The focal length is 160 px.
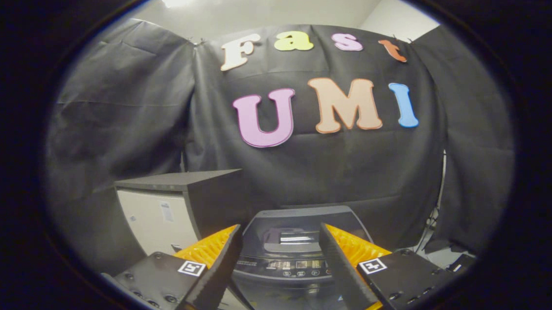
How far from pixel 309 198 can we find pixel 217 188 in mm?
458

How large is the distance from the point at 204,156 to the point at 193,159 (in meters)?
0.075

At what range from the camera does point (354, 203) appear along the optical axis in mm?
645

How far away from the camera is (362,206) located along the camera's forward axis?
63.7 cm

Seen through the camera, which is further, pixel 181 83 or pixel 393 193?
pixel 181 83

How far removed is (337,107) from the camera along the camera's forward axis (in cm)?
65.6

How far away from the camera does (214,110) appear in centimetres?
76.0

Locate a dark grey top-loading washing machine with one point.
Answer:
(288, 295)

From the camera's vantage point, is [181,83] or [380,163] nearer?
[380,163]

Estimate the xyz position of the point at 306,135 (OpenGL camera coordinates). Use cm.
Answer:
(13.2, 9.9, -68.3)

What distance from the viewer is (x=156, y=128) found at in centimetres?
58.7

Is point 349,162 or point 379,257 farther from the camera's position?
point 349,162

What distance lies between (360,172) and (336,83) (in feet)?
1.617

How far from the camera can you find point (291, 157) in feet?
2.278

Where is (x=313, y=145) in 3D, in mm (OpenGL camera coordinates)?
(163, 50, -678)

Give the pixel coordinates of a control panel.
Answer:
(295, 266)

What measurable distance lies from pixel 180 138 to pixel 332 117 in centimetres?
76.9

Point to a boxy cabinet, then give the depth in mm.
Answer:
(163, 212), 256 mm

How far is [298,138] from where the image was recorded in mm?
688

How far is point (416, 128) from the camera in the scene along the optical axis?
0.596 meters
